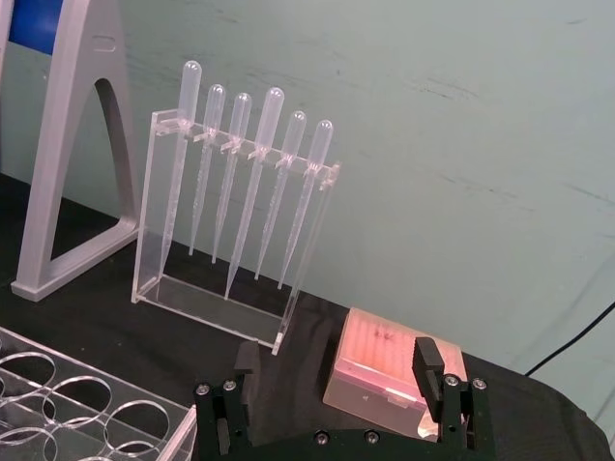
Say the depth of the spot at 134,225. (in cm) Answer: 46.6 cm.
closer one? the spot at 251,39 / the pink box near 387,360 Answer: The pink box near 387,360.
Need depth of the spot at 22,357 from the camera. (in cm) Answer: 28.6 cm.
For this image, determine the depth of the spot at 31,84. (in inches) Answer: 31.7 in.
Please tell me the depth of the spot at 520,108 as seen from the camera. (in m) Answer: 0.599 m.
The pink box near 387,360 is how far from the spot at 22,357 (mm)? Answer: 288 mm.
